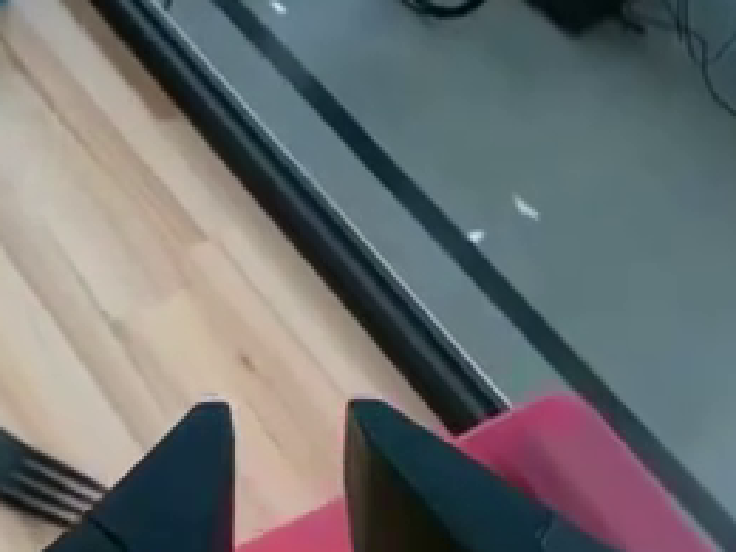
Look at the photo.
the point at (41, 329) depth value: 37 centimeters
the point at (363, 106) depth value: 196 centimeters
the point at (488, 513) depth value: 8 centimeters
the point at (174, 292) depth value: 41 centimeters
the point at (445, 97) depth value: 209 centimeters
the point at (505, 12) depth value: 241 centimeters
